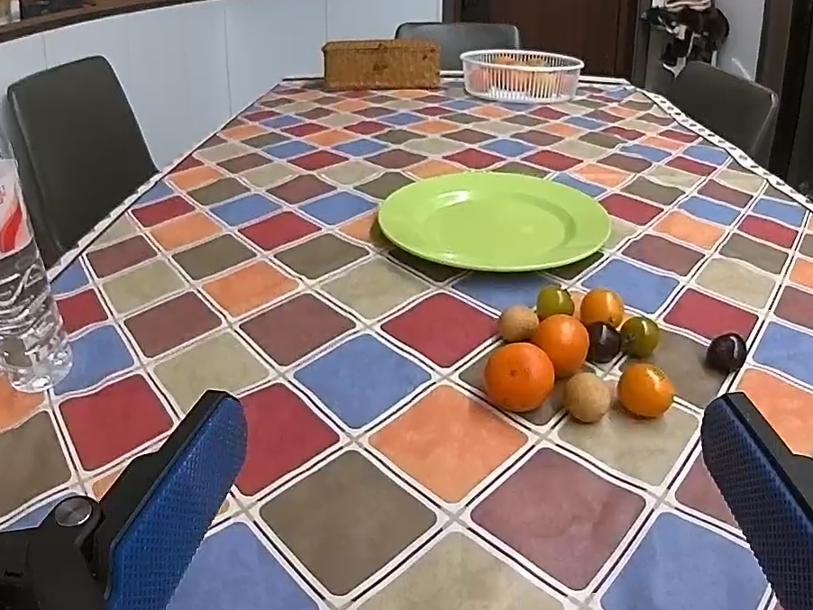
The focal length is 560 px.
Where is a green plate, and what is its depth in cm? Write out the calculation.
Pixel: (492, 222)
Endpoints: (379, 222), (609, 222)
Span in the image = 609 − 379 = 230 px
Physical span ≈ 21.9 cm
Distance from the camera = focal length × physical span / span in the image = 560 × 21.9 / 230 = 53.3 cm
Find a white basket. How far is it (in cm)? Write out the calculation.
Pixel: (503, 75)
Endpoints: (463, 76), (580, 76)
Span in the image = 580 − 463 = 117 px
Physical span ≈ 23.8 cm
Distance from the camera = focal length × physical span / span in the image = 560 × 23.8 / 117 = 113.9 cm
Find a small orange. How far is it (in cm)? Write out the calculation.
Pixel: (517, 372)
Endpoints: (484, 377), (554, 377)
Span in the image = 554 − 484 = 70 px
Physical span ≈ 4.1 cm
Distance from the camera = focal length × physical span / span in the image = 560 × 4.1 / 70 = 32.8 cm
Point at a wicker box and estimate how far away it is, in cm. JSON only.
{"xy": [352, 63], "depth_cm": 112.9}
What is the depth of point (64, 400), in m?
0.285
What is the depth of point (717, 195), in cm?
65.8
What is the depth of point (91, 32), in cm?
107.9
